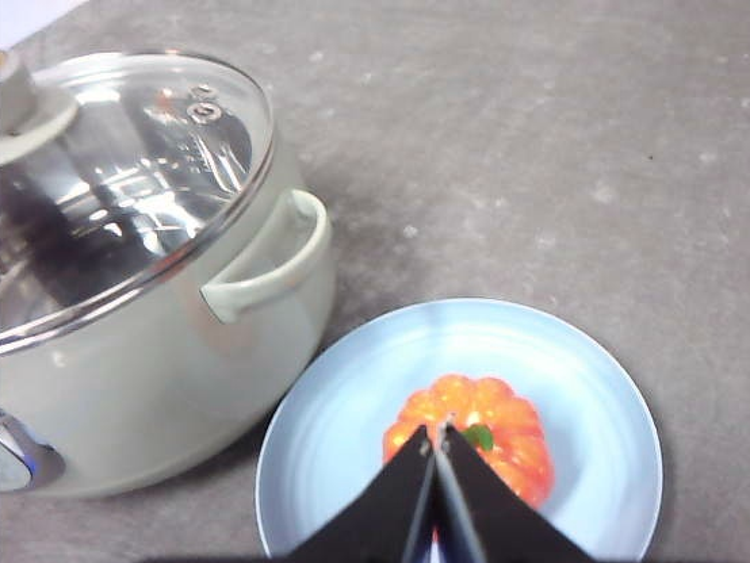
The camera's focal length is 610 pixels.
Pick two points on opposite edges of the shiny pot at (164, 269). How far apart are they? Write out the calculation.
Actual size ≈ 24.7 cm
Opposite edges: (163, 53), (163, 477)
Size in the image = 477 - 53 = 424 px
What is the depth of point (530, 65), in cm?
57.8
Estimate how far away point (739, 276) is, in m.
0.38
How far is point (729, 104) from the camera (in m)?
0.50
